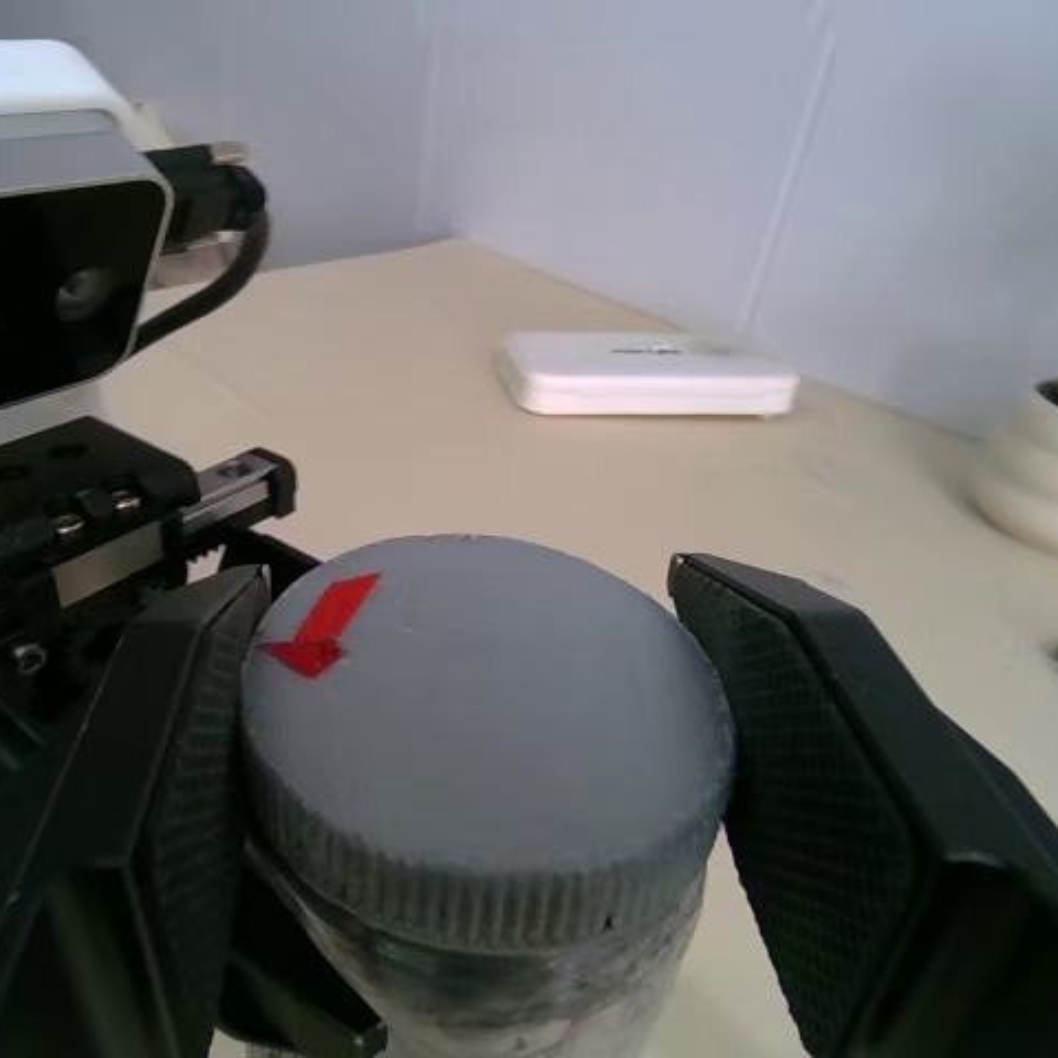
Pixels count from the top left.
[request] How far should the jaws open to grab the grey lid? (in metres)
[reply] Around 0.04 m, I'd say.
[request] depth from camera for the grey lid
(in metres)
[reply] Maybe 0.08 m.
